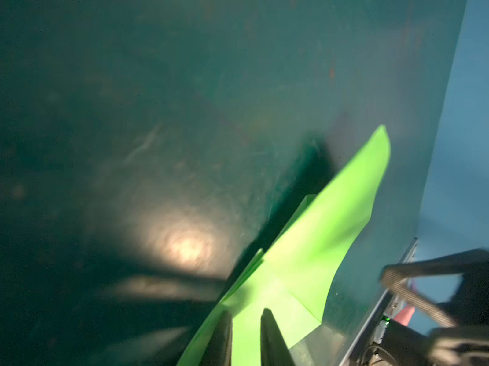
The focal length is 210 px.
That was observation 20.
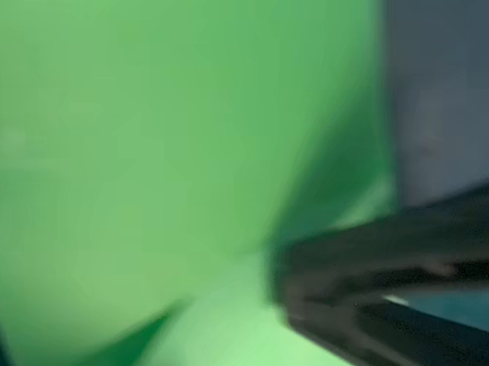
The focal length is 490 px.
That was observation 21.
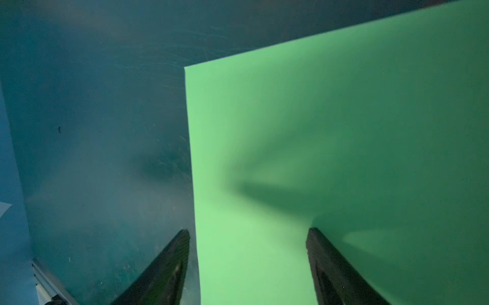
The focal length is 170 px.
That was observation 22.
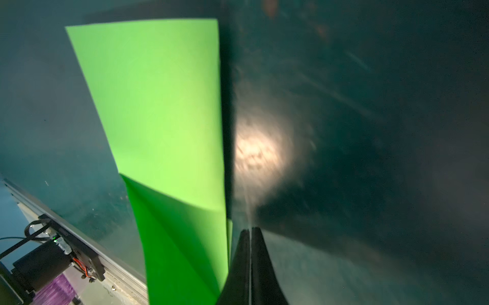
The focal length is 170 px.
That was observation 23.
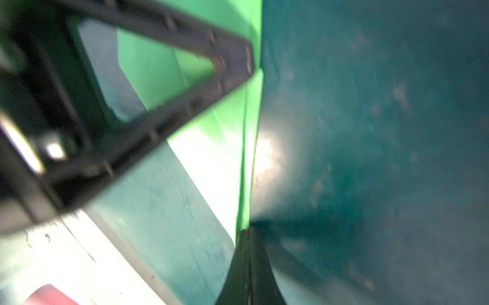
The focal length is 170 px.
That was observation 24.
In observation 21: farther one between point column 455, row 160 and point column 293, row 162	point column 455, row 160
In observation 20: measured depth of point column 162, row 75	6.0 centimeters
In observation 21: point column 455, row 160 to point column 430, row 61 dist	3.2 centimeters
